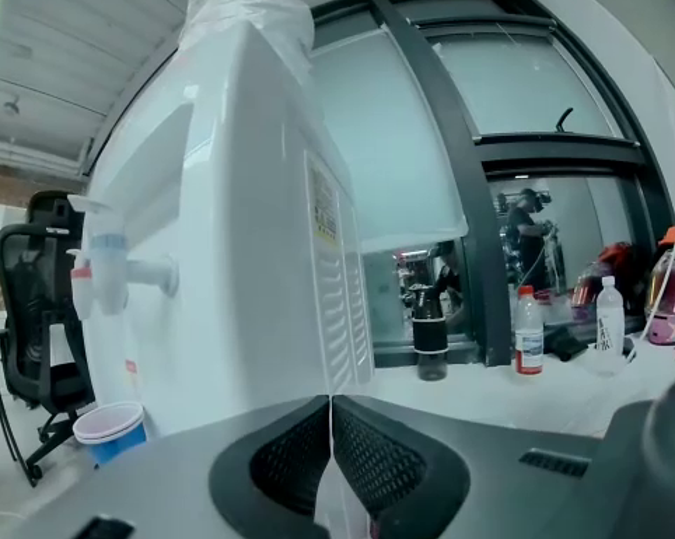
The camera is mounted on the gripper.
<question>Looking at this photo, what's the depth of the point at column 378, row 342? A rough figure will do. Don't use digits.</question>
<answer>seven hundred seventy-three millimetres</answer>
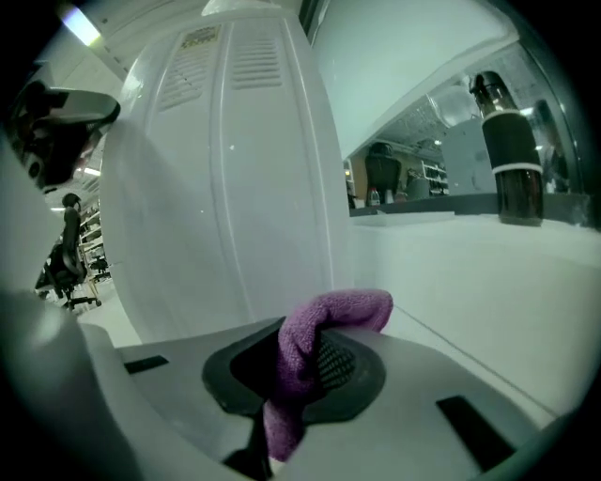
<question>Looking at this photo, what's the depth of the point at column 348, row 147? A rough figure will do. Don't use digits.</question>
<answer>seven hundred five millimetres</answer>
